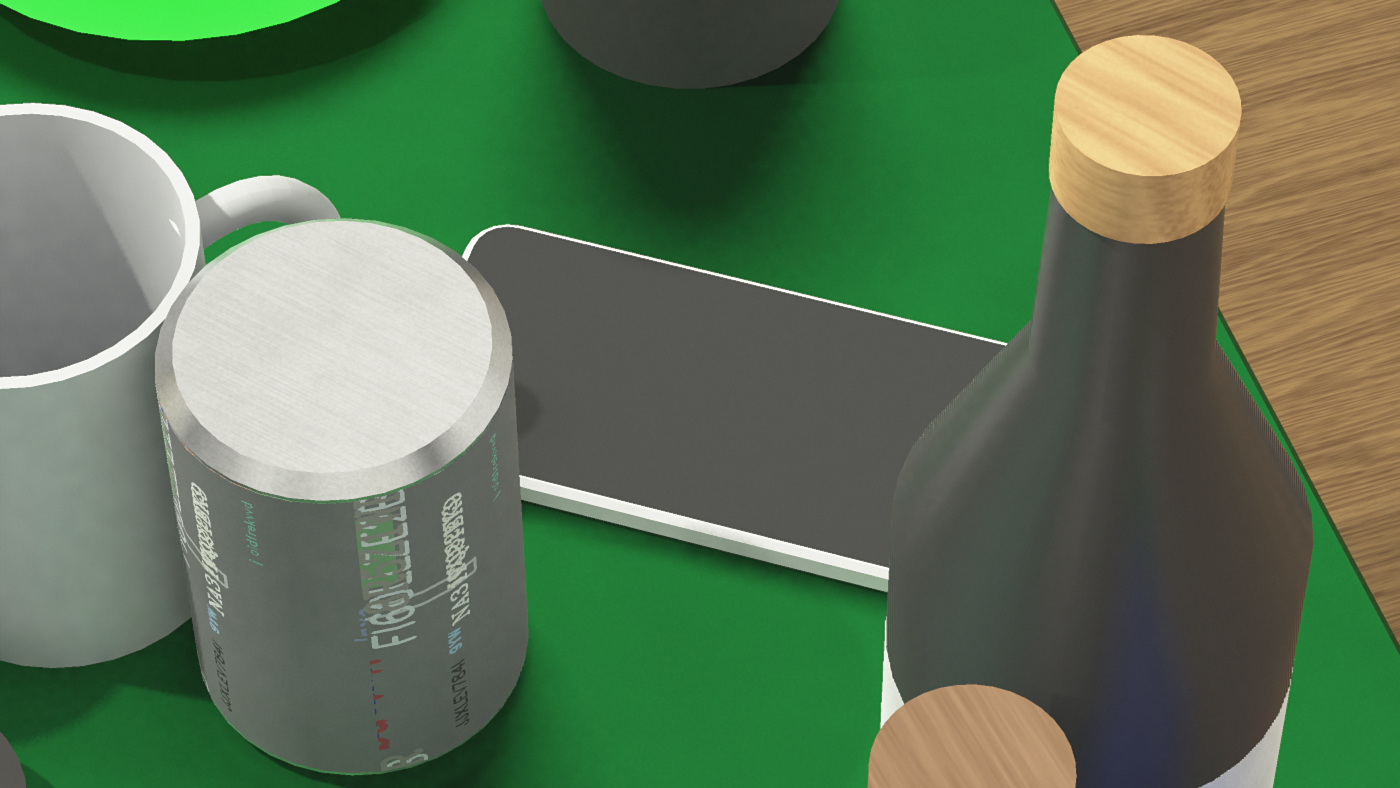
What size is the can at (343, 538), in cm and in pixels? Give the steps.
Actual size ≈ 12.6 cm
Edges: (325, 219), (357, 774)
Apparent size = √((357 - 325)² + (774 - 219)²) = 556 px
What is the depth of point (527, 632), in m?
1.051
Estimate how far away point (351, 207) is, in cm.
113.7
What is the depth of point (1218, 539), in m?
0.817
